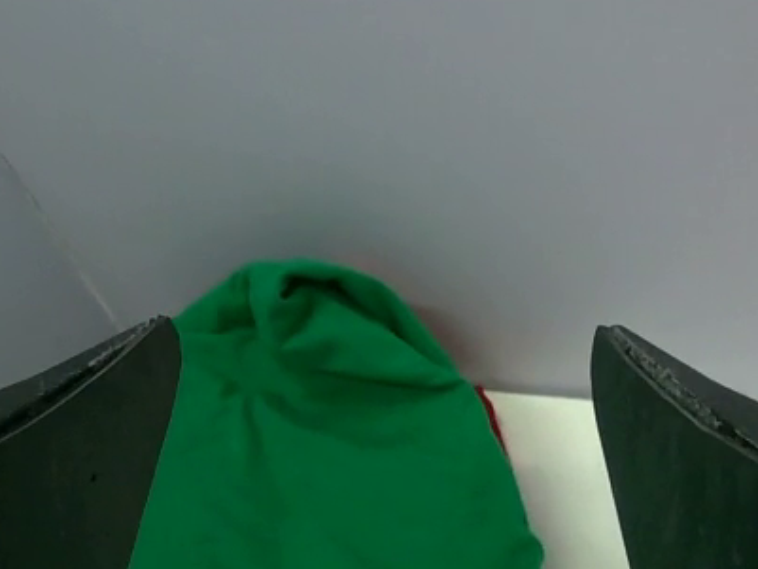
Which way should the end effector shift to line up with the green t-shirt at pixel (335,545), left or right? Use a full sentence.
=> With respect to the fingers, the green t-shirt is located on the left.
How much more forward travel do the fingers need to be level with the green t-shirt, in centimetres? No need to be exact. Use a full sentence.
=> Measured along the approach axis, the fingertips are short of the green t-shirt by 1 centimeter.
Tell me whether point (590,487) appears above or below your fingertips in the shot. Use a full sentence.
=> Point (590,487) appears below the fingertips in the shot.
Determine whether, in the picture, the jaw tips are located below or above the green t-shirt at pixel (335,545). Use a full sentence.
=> In the picture, the jaw tips are above the green t-shirt at pixel (335,545).
